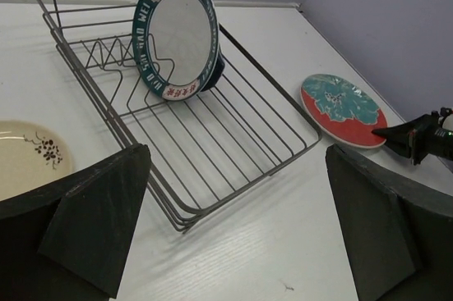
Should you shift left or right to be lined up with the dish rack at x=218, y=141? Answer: Left.
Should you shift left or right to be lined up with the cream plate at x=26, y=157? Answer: Left.
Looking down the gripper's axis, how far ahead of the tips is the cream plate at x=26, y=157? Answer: Around 13 centimeters.
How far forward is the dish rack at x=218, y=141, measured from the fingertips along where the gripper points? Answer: Around 22 centimeters.
